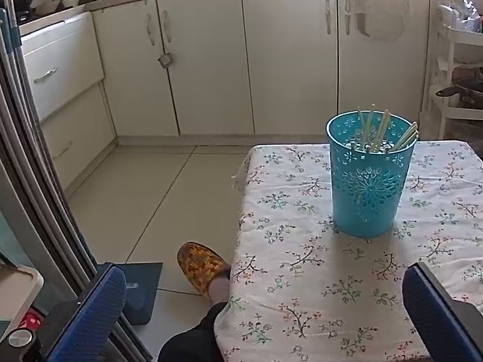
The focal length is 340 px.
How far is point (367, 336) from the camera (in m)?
0.354
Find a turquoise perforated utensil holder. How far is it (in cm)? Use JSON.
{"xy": [370, 175], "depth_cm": 42.8}
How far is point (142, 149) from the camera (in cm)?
166.9
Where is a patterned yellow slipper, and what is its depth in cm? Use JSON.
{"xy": [203, 267], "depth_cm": 87.9}
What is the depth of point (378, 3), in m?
1.033
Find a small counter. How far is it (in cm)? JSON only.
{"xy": [477, 252], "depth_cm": 43.6}
